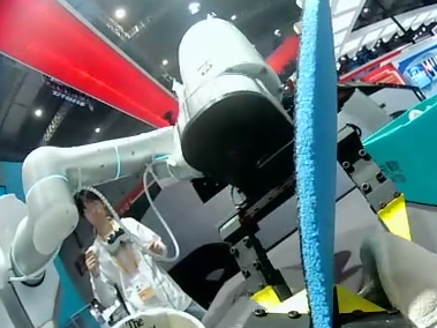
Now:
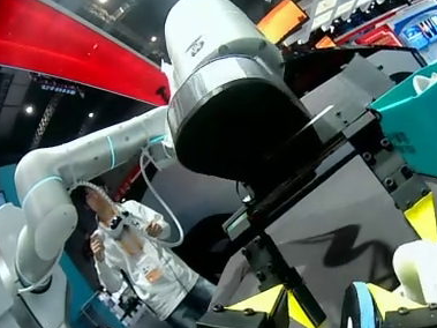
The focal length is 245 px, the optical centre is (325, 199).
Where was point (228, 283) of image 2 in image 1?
[219, 306]
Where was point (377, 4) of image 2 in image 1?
[383, 42]
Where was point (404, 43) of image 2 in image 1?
[407, 81]
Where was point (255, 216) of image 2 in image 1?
[246, 219]
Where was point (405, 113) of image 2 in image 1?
[396, 142]
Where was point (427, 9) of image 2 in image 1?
[430, 48]
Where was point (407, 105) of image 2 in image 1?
[398, 133]
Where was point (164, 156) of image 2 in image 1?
[167, 174]
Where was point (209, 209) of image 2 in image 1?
[206, 238]
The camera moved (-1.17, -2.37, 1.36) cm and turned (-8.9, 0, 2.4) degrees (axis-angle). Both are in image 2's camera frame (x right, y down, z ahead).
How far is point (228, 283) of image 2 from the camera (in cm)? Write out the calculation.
Match in image 1: (219, 306)
Lens distortion: too large to triangulate
Depth by eye ≈ 65.8 cm
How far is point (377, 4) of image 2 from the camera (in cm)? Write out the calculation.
Match in image 1: (383, 42)
Lens distortion: too large to triangulate
Depth by eye ≈ 564.2 cm
